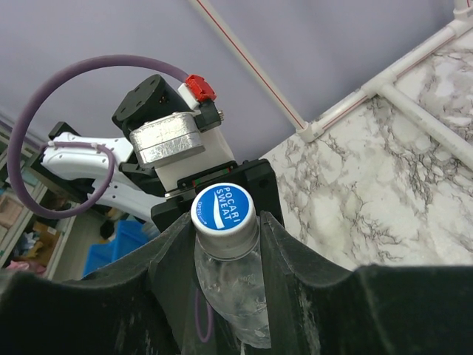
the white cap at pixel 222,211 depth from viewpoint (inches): 5.1
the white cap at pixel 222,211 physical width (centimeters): 2.6
